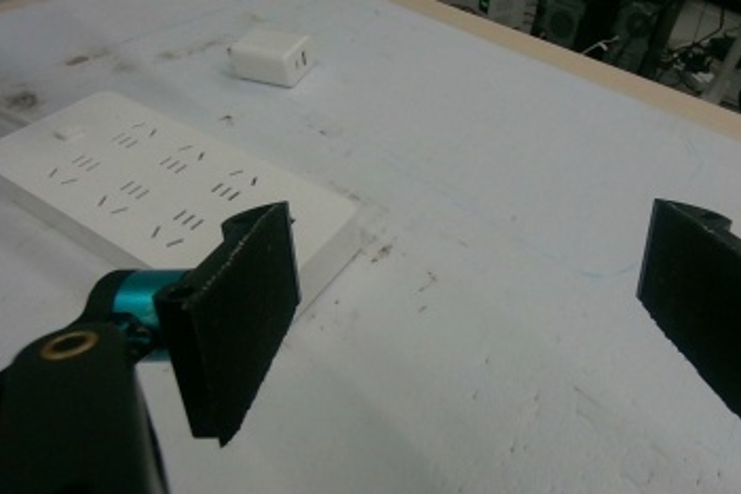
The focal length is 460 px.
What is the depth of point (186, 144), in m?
0.272
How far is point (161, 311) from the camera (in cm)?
6.9
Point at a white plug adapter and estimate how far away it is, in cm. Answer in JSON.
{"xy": [273, 55], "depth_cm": 35.8}
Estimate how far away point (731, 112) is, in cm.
39.0
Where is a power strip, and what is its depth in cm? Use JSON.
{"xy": [125, 178], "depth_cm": 25.1}
